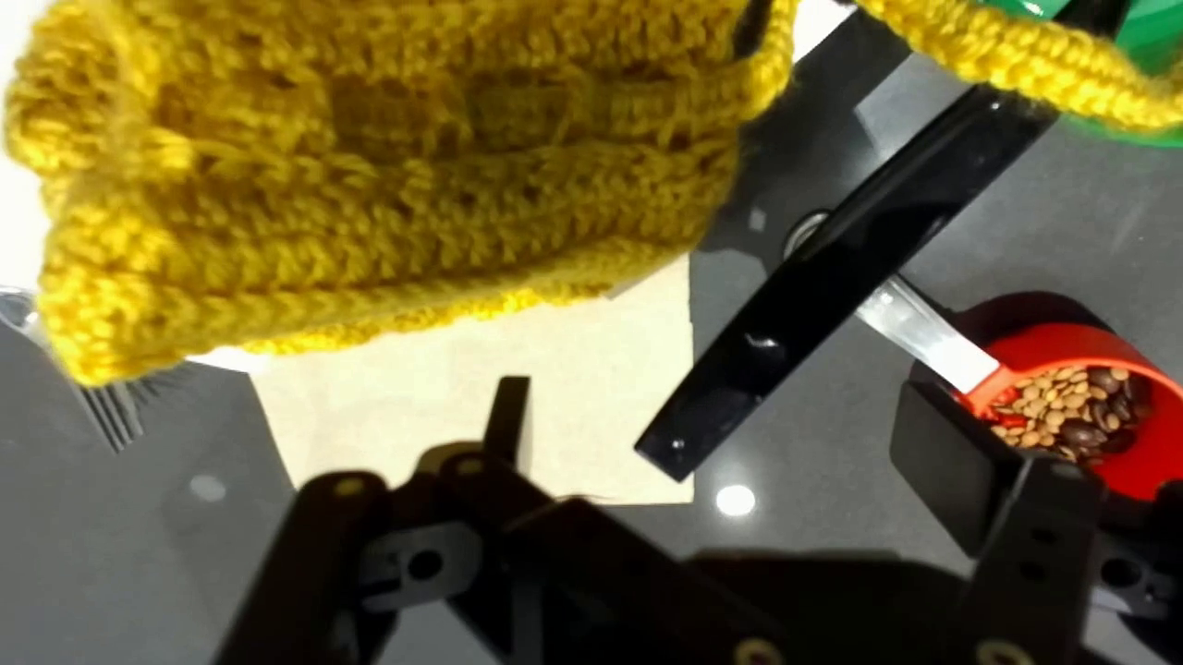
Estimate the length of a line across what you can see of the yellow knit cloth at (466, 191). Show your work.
Actual size ≈ 17.0 cm
Endpoints: (43, 191), (727, 191)
Size in the image = 727 − 43 = 684 px
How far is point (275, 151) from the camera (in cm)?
13.2
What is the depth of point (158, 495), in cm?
31.4
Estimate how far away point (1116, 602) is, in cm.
11.5
